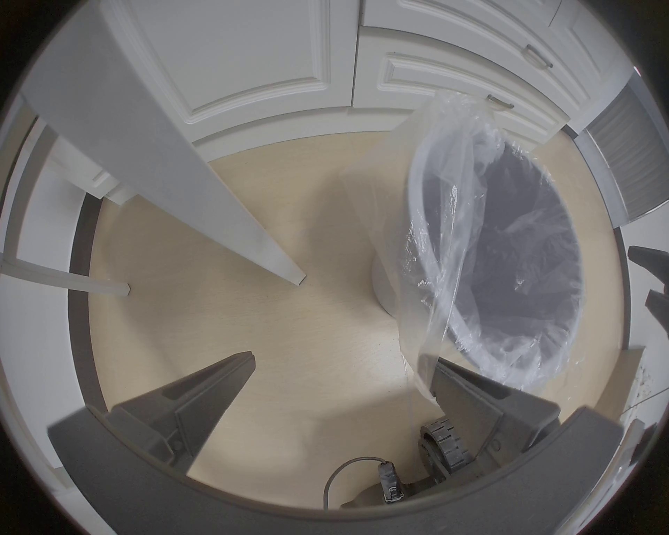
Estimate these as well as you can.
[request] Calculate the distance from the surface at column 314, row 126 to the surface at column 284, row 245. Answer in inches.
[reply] 11.8 in or so.
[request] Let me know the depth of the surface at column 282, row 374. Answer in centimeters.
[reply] Somewhere near 29.6 cm.
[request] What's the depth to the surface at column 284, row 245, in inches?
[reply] 13.7 in.
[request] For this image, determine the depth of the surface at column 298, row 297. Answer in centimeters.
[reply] 32.8 cm.
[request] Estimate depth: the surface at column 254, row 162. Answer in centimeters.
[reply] The surface at column 254, row 162 sits about 38.3 cm away.
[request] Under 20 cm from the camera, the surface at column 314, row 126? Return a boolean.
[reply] False
